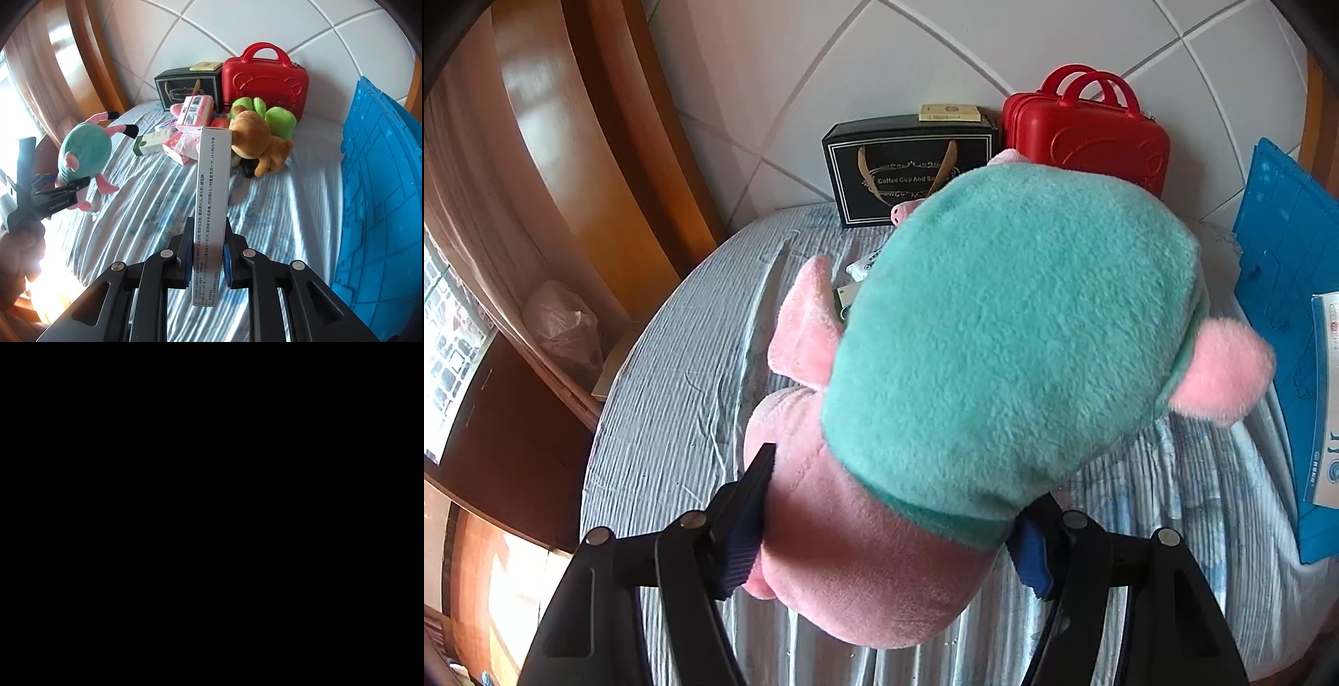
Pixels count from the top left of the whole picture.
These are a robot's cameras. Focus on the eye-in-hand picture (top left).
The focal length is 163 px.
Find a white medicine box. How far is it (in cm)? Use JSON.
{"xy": [211, 189], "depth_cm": 8.9}
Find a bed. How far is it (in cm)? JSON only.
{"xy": [277, 200], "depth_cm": 37.4}
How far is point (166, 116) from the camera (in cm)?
65.7
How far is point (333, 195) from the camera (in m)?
0.34
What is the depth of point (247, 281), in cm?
6.3
